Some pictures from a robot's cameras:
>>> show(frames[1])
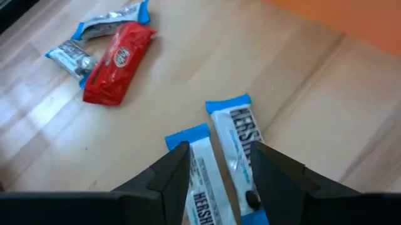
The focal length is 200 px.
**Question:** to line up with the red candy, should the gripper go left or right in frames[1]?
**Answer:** left

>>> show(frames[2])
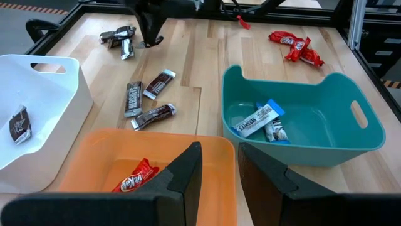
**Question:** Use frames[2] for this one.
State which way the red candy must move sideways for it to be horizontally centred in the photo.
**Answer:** left

